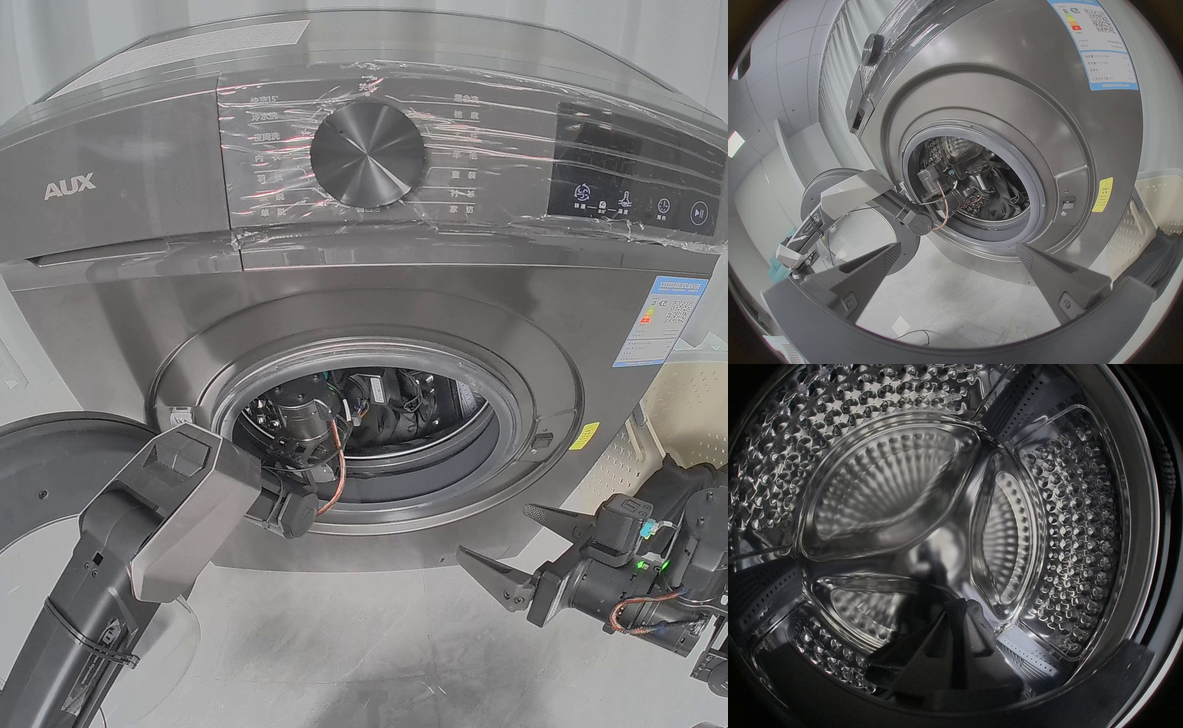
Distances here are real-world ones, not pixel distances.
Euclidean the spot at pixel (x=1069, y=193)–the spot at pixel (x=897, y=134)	31.7 cm
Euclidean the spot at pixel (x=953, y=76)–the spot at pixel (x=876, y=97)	16.6 cm
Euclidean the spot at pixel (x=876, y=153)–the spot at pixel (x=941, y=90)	27.8 cm
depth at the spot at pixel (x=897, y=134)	23.6 cm
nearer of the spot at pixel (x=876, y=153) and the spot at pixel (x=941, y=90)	the spot at pixel (x=941, y=90)
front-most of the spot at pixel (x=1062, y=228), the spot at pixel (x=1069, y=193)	the spot at pixel (x=1069, y=193)
